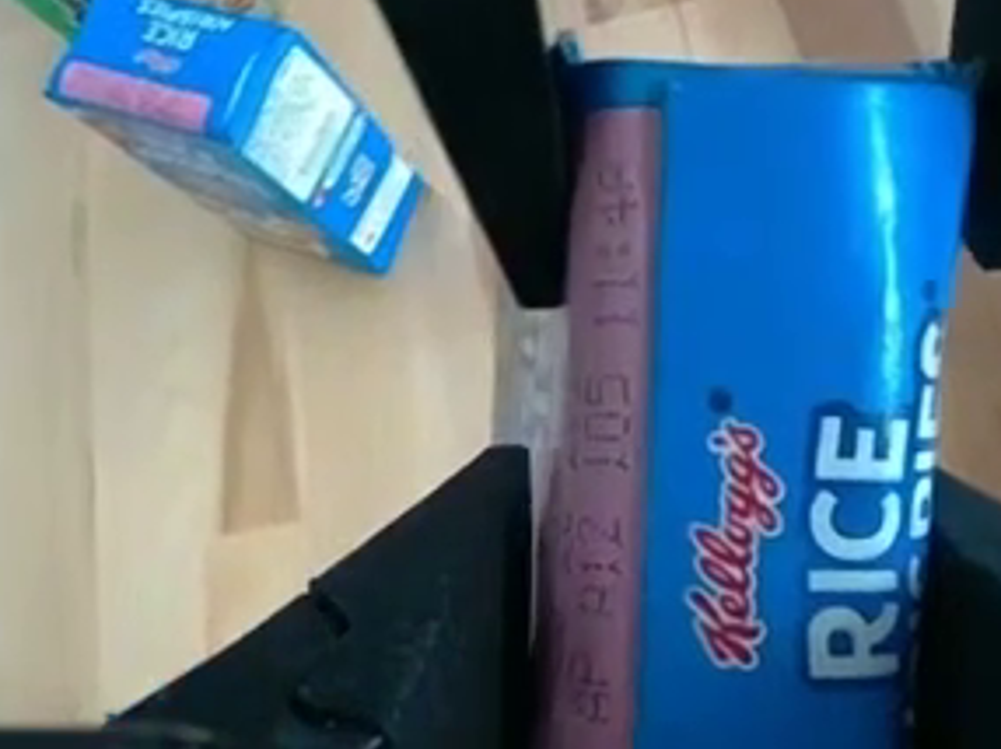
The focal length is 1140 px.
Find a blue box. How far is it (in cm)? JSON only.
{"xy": [201, 82], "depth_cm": 33.0}
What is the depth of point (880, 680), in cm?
8.0
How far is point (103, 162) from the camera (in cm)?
48.2
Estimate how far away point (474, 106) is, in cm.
7.9
